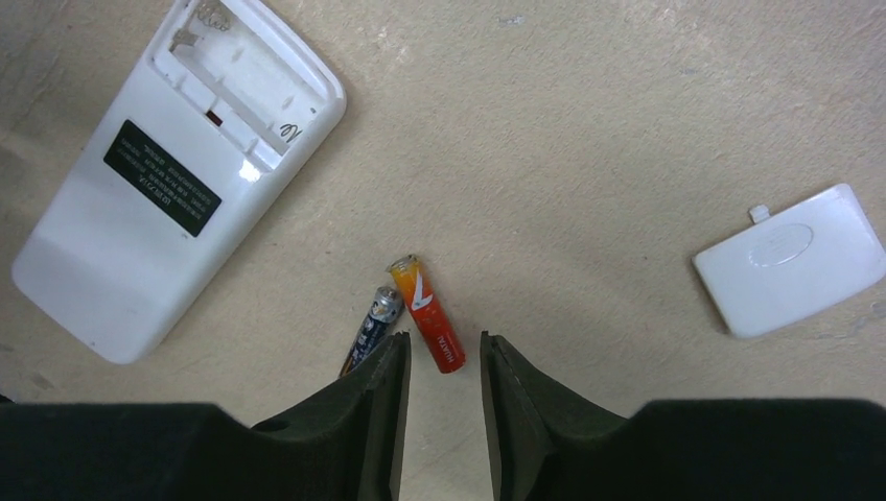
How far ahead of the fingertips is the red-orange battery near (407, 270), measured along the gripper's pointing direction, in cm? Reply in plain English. The along-axis distance from the fingertips to the red-orange battery near (407, 270) works out to 1.7 cm.
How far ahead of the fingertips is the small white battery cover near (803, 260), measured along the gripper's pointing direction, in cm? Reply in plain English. The along-axis distance from the fingertips to the small white battery cover near (803, 260) works out to 1.2 cm.
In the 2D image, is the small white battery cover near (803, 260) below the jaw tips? No.
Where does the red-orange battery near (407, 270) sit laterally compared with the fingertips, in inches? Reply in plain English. The left-right offset of the red-orange battery near (407, 270) with respect to the end effector is 0.5 in left.
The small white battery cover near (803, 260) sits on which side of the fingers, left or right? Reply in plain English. With the gripper as reference, the small white battery cover near (803, 260) sits to the right.
